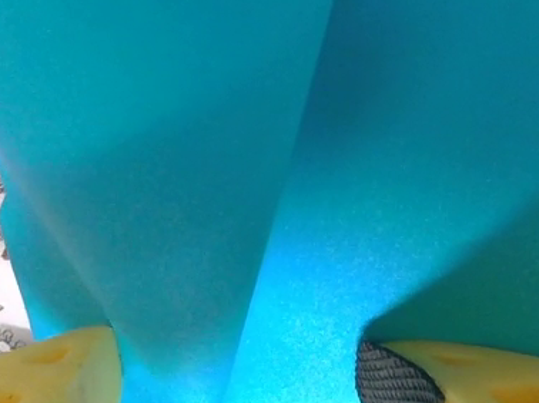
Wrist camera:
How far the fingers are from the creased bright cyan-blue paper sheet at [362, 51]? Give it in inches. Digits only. 2.2
